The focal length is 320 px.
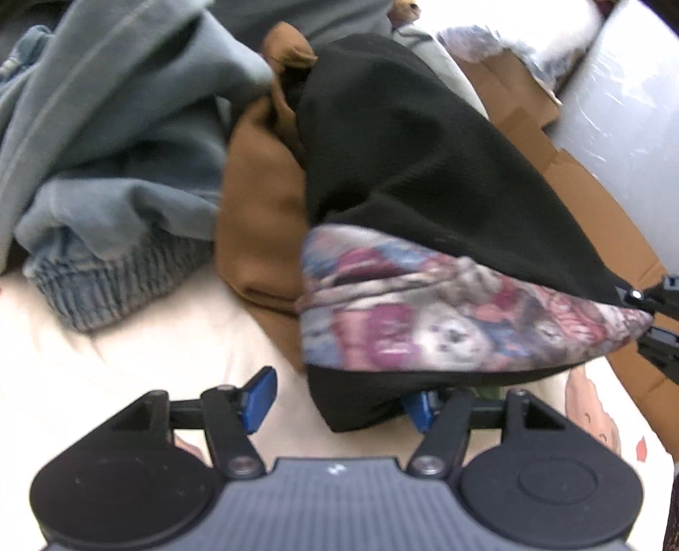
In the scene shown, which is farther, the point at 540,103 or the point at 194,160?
the point at 540,103

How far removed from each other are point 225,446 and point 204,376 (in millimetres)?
128

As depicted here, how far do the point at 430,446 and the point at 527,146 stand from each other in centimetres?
64.8

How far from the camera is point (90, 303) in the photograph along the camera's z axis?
0.137 meters

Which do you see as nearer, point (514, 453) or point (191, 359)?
point (514, 453)

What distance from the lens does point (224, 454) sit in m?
0.063

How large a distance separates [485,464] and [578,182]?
639mm

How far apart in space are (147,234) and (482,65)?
66.2 cm

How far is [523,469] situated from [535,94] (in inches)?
26.02

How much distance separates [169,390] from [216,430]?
0.118 metres

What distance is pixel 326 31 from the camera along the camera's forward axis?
0.933 ft

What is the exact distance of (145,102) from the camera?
0.114 meters

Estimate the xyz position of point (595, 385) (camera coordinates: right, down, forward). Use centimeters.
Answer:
(41.9, 14.2, 36.8)

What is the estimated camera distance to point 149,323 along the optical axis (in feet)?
0.596

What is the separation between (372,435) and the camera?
19.9 centimetres

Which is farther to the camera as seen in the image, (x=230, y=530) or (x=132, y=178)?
(x=132, y=178)

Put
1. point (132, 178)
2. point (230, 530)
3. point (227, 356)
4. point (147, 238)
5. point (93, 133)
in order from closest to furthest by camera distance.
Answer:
point (230, 530) → point (93, 133) → point (132, 178) → point (147, 238) → point (227, 356)

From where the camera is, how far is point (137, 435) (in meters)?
0.062

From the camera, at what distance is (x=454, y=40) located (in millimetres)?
427

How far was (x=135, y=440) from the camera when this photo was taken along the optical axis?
0.060 metres

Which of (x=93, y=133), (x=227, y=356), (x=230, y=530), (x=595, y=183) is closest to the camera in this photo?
(x=230, y=530)

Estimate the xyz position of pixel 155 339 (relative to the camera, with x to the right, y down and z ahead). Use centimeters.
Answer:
(-11.9, 2.7, 17.8)

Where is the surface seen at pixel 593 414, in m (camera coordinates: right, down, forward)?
(0.376, 0.171, 0.322)
